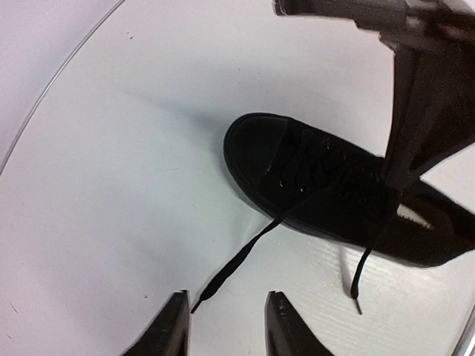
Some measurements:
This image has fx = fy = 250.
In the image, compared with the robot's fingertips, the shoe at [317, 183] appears higher.
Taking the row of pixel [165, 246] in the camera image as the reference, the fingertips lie below it.
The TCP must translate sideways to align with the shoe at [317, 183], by 6.8 centimetres right.
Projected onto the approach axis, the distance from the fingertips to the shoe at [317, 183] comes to 10.9 centimetres.
